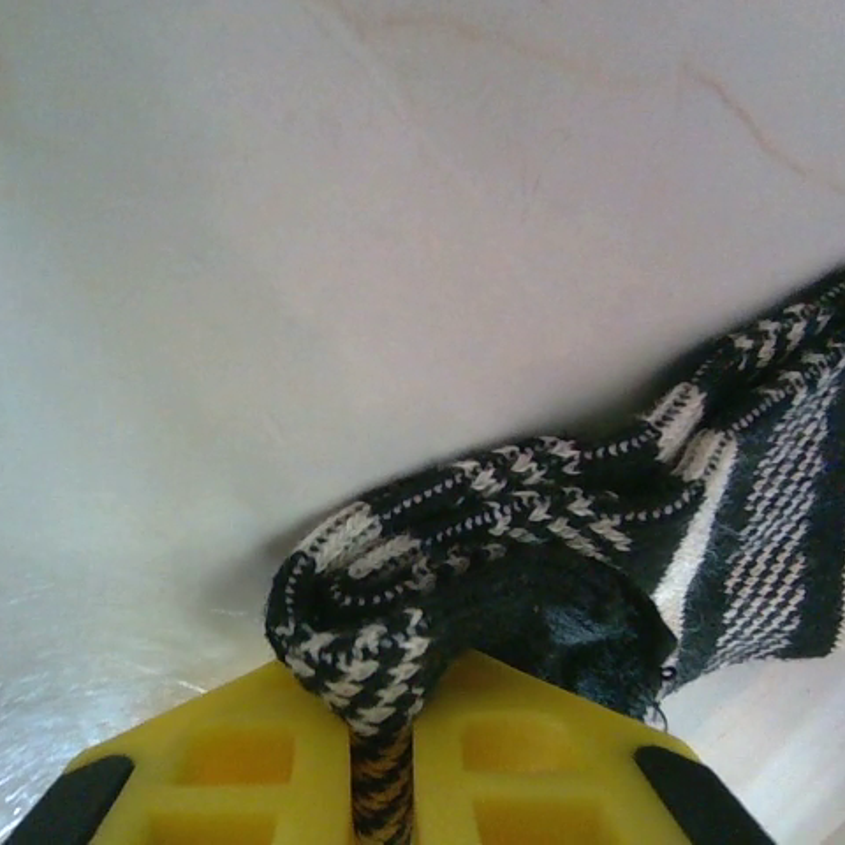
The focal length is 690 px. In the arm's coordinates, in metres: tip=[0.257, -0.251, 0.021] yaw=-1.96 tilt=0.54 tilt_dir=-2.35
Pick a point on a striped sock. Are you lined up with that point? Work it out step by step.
Striped sock: pixel (511, 548)
Where the gripper would land: (378, 673)
Gap right in the picture ≈ 0.013 m
Gap up in the picture ≈ 0.026 m
Picture right, in the arm's axes = (cos(yaw), sin(yaw)) = (cos(-1.96), sin(-1.96)) = (-0.379, -0.925)
Picture up, in the arm's axes = (-sin(yaw), cos(yaw)) = (0.925, -0.379)
Move = gap right × picture right + gap up × picture up = 0.013 × (-0.379, -0.925) + 0.026 × (0.925, -0.379) = (0.019, -0.022) m
Target = tip + move = (0.257, -0.251) + (0.019, -0.022) = (0.276, -0.273) m
Length of the move = √(0.019² + (-0.022)²) = 0.029 m
Lined up (within 0.02 m)? 0.029 ≥ 0.02, so no
